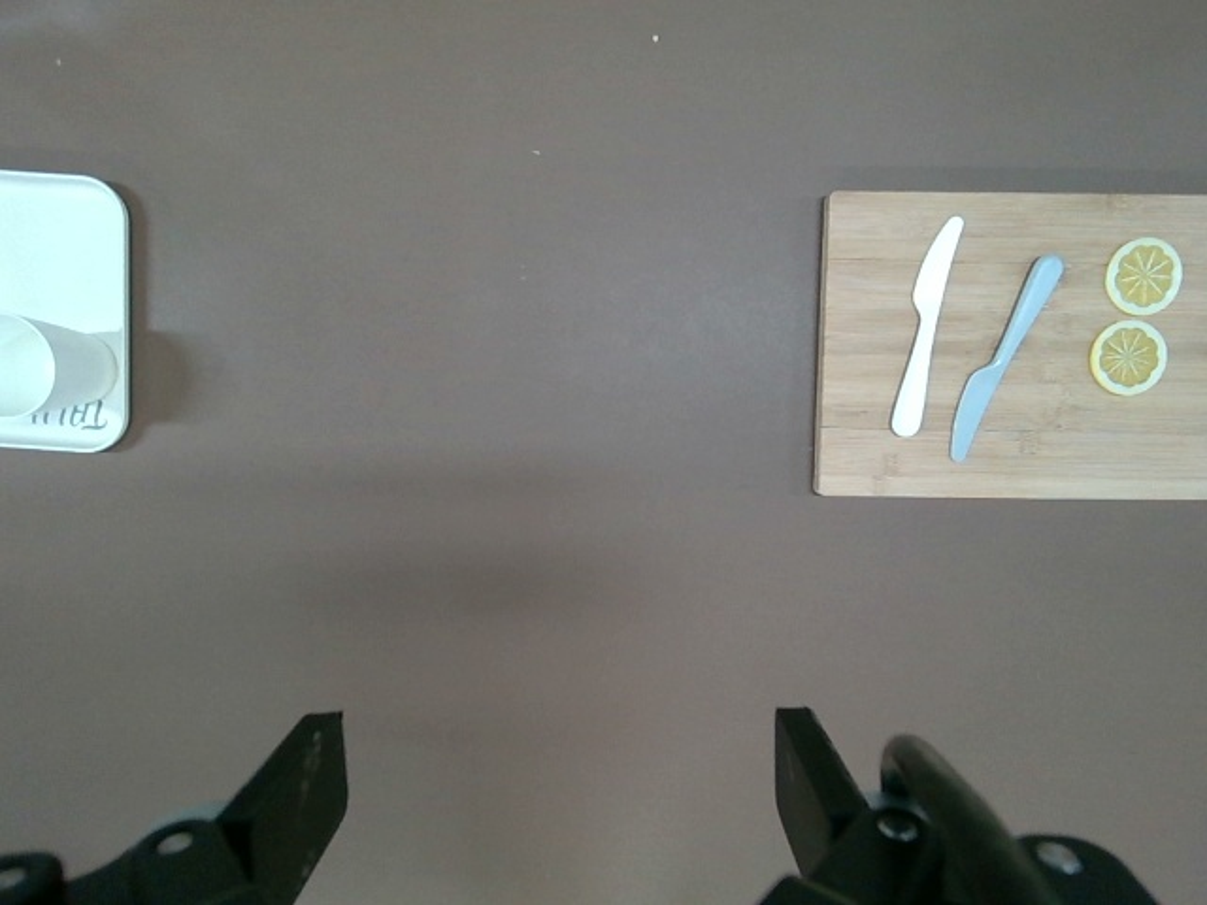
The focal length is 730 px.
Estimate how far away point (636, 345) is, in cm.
58.8
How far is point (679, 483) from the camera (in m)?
0.599
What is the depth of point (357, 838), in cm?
63.4
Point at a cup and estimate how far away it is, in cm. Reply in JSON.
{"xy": [57, 366], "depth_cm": 54.1}
